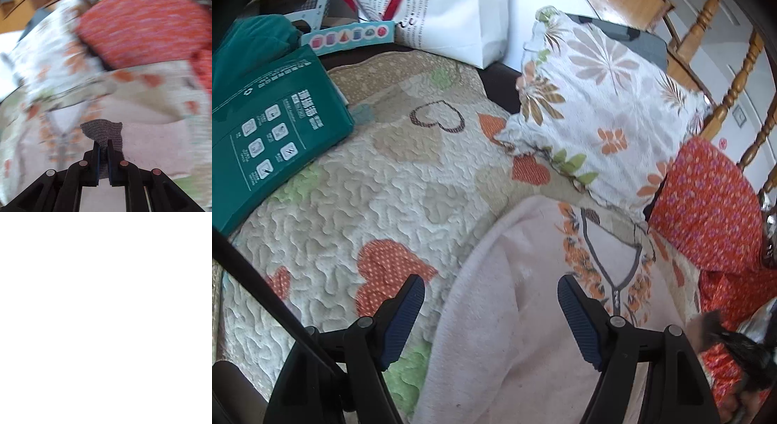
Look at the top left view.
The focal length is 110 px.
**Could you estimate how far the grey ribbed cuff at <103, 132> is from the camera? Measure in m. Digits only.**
0.12

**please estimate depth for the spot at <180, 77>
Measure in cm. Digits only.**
36

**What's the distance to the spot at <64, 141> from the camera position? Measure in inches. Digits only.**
12

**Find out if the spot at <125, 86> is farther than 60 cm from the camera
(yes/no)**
No.

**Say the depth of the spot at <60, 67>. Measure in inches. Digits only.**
16

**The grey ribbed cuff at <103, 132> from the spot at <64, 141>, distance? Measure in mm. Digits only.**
240

